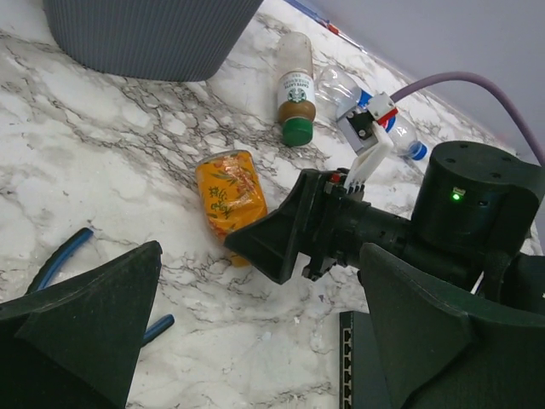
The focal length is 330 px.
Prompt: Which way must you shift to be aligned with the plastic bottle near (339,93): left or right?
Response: That's right.

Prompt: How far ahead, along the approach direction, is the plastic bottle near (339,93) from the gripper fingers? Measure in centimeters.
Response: Still 37.7 cm.

